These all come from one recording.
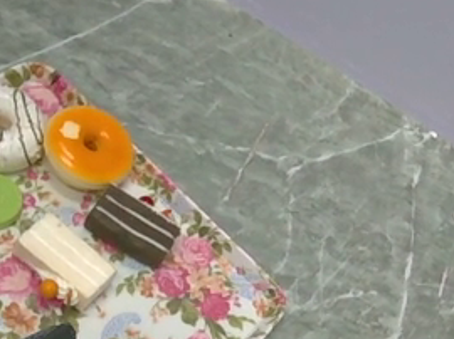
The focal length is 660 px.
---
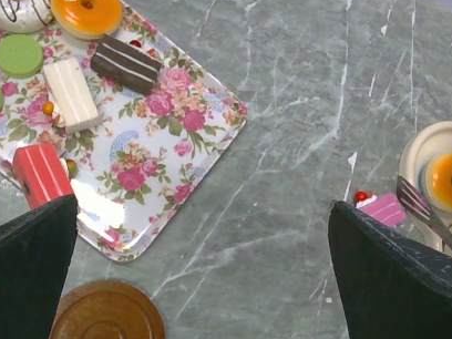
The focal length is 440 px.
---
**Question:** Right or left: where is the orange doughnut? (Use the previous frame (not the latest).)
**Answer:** Left.

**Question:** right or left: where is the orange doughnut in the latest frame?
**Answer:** Left.

